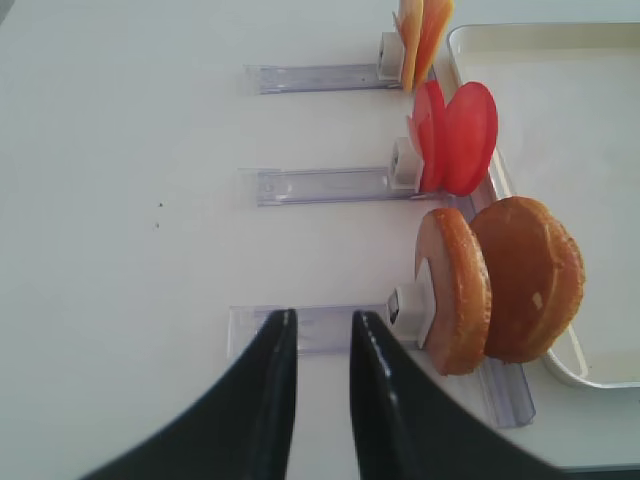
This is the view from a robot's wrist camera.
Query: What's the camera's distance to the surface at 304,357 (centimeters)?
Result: Around 32.2 centimeters
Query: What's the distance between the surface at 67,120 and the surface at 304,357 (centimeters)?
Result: Around 31.5 centimeters
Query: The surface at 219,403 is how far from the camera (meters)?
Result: Around 0.077 meters
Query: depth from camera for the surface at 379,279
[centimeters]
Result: Around 35.5 centimeters
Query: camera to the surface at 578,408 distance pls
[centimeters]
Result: Around 30.5 centimeters
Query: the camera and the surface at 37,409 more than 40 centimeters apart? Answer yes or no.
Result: No
